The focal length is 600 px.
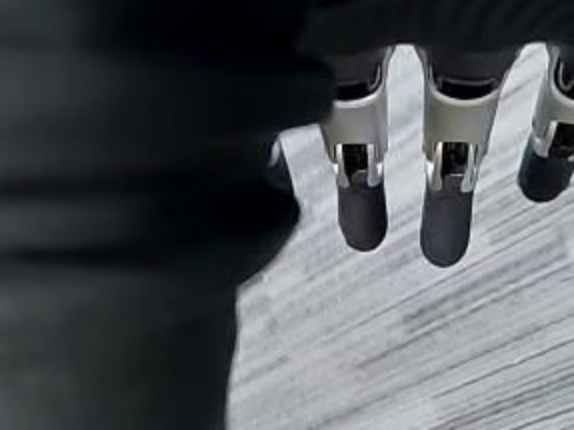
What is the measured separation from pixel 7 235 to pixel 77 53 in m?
0.02

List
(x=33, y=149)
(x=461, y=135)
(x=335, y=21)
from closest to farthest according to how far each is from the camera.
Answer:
(x=33, y=149), (x=335, y=21), (x=461, y=135)

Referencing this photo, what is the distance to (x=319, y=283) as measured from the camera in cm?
70.5

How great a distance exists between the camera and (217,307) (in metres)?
0.06

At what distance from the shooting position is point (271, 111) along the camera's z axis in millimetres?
59

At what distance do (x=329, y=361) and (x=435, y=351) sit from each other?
14.3cm

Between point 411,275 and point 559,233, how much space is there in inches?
6.45

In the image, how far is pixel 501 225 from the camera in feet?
1.82

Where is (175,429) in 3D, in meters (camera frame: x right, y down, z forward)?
(-0.012, 0.023, 0.065)

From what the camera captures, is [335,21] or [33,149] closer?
[33,149]

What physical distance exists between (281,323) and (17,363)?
69.6 centimetres

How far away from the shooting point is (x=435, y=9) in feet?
0.24

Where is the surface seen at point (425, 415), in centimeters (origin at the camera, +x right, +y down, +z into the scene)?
(14.0, 20.8, 58.9)

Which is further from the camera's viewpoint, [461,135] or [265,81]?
[461,135]

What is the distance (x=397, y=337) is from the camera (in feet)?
2.04

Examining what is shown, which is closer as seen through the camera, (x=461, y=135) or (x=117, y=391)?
(x=117, y=391)

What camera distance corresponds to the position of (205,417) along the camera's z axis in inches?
2.66

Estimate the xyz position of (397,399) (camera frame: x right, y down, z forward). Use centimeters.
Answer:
(11.5, 19.7, 61.4)

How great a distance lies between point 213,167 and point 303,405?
0.69 meters

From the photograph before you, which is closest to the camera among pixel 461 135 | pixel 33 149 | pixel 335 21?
pixel 33 149

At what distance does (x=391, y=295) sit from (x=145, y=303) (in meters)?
0.59

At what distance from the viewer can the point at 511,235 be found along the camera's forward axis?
546 mm

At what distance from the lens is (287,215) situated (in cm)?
6.8
